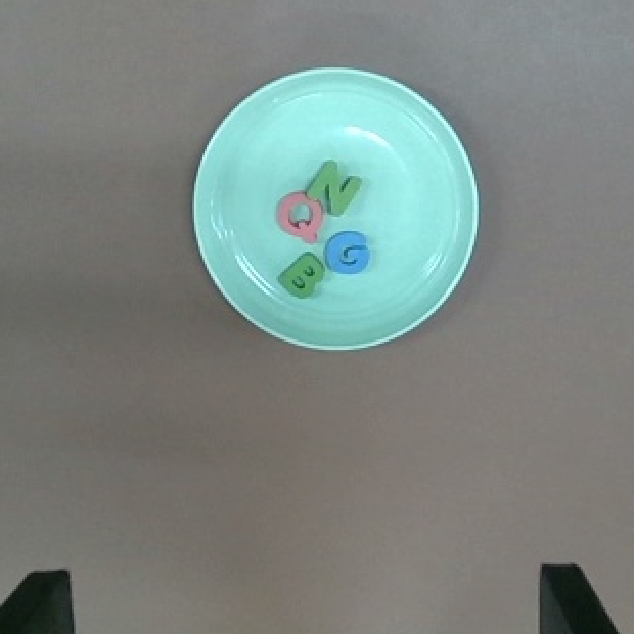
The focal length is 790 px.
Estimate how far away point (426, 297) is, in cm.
57.2
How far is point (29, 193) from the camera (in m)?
0.579
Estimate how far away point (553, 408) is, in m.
0.609
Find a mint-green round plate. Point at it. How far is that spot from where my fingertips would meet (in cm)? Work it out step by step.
Where the fingertips would meet: pixel (306, 579), depth ≈ 16.4 cm
Mint-green round plate: pixel (356, 119), depth ≈ 55.5 cm
Forward = object depth - fingertip depth = 55.5 - 16.4 = 39.1 cm
Right of the fingertips ≈ 1.0 cm
Down from the fingertips ≈ -18.0 cm
Straight-line distance = √(forward² + right² + down²) = √(39.1² + 1.0² + (-18.0)²) = 43.1 cm
